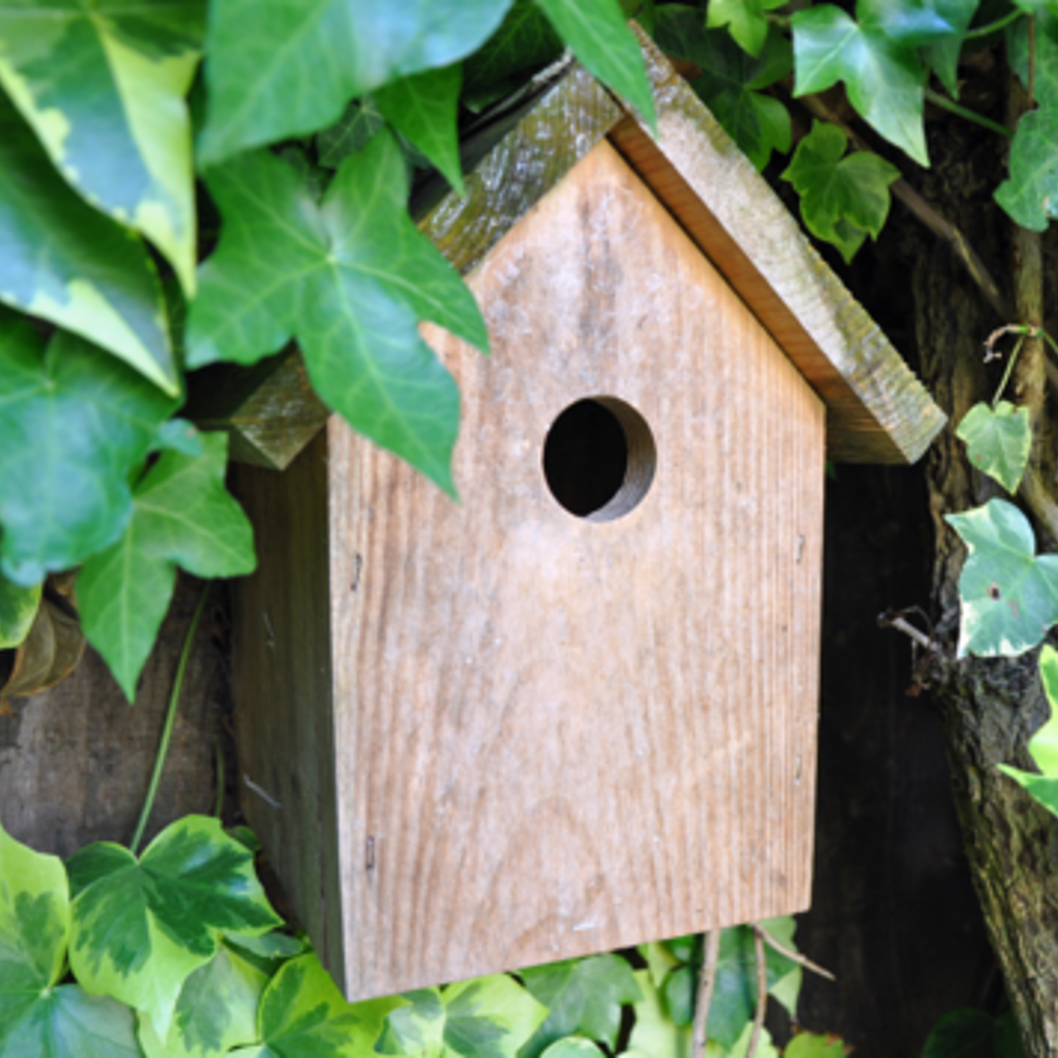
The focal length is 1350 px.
From end to end, how long is the wooden birdhouse at 563,569? Answer: 25.6cm.
Depth of the green leaf at 340,295 from the viewer? Answer: 29.3cm.
What's the end-to-end length of the green leaf at 340,295? Answer: 8.5cm.
What's the actual width across the wooden birdhouse at 563,569? Answer: 18.0cm.
The birdhouse roof at 699,209: how wide? Answer: 16.4cm.
Say the depth of the wooden birdhouse at 563,569. Answer: 37.4cm.
What's the range from the camera to the birdhouse roof at 699,209? Answer: 36.8cm.
